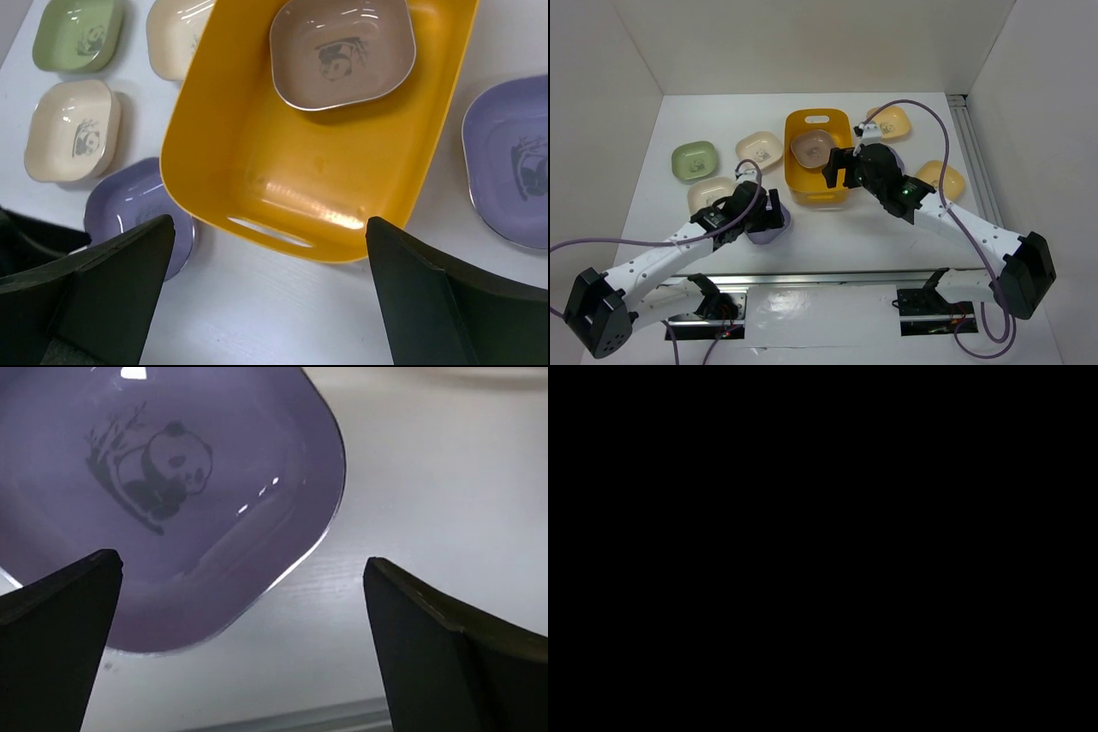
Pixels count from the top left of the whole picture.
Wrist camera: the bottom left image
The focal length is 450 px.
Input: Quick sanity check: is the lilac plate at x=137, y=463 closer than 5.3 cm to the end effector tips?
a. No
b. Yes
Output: a
